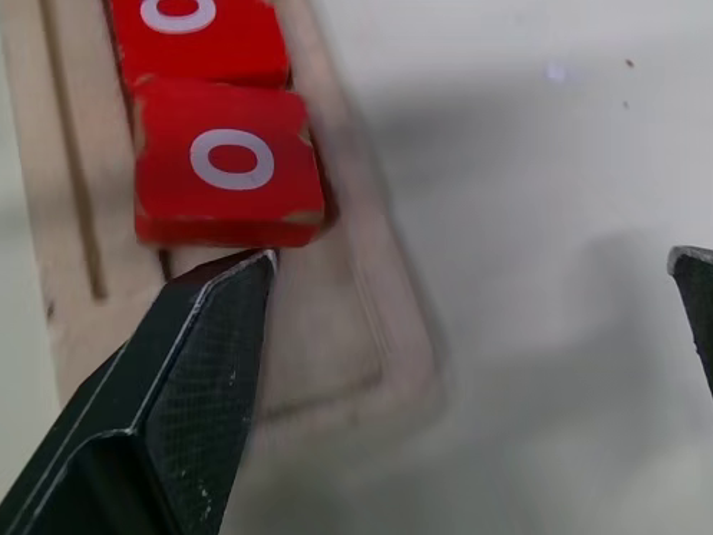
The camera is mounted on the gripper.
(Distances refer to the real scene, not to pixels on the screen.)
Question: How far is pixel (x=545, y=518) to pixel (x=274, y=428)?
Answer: 5.3cm

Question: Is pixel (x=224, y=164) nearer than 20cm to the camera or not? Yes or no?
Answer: Yes.

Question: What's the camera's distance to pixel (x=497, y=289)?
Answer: 11.6cm from the camera.

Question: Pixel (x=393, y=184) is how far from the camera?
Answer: Depth: 11.8cm.

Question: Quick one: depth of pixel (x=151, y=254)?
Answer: About 10.1cm from the camera.

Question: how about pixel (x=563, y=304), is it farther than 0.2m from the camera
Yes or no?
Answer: No.

